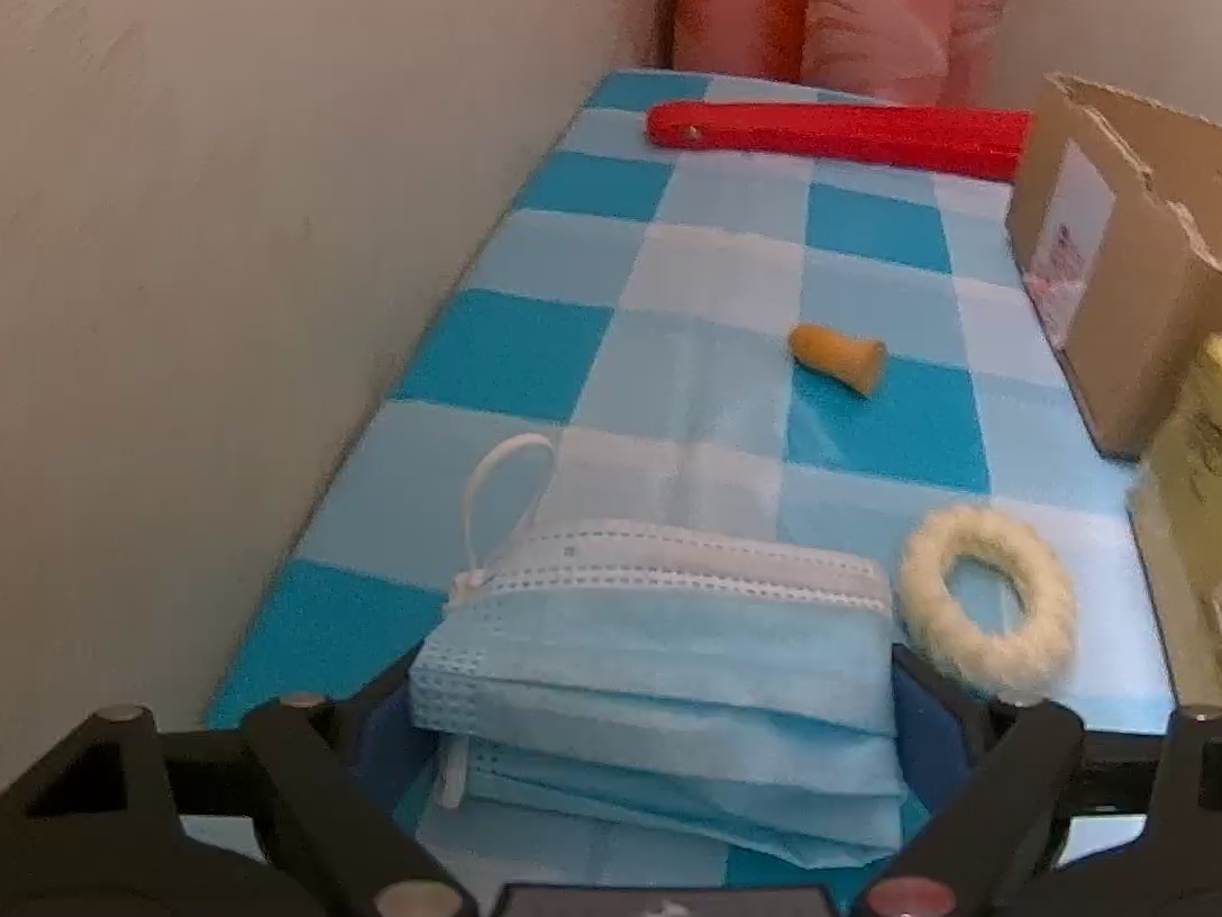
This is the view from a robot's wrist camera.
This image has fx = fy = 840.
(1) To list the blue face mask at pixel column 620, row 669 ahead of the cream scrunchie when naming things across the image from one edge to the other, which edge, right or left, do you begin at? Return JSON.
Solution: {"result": "left"}
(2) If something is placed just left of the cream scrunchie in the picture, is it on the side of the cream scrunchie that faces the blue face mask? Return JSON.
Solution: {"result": "yes"}
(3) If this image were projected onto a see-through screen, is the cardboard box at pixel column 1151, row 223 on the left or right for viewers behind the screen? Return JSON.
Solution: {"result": "left"}
